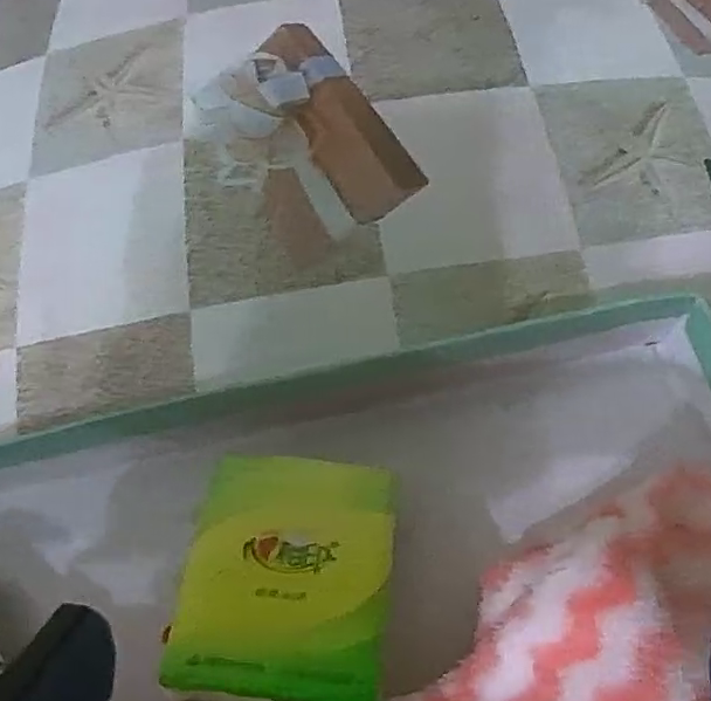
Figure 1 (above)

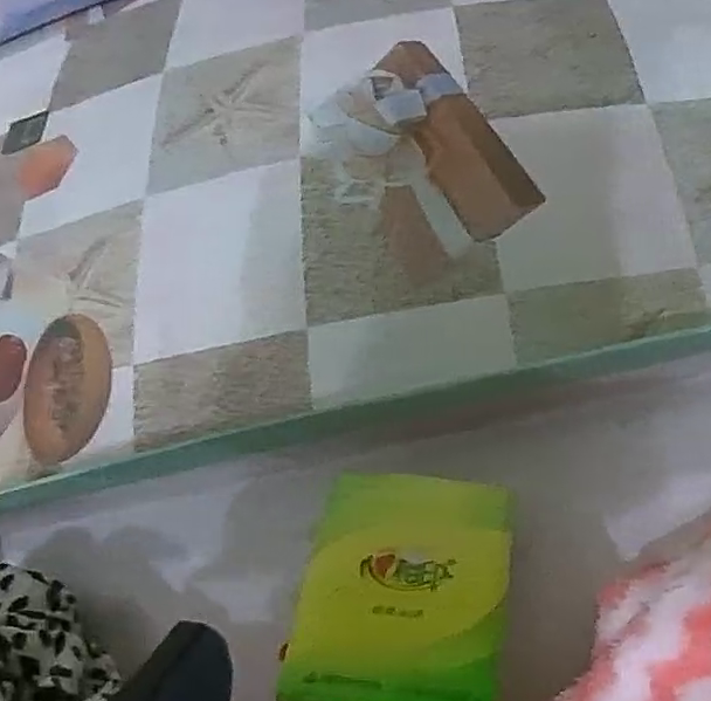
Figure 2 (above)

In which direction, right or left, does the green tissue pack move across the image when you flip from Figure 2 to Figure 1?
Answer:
left
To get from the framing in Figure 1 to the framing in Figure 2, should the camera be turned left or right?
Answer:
left
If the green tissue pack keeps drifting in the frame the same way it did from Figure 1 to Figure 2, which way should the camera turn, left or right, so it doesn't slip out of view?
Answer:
right
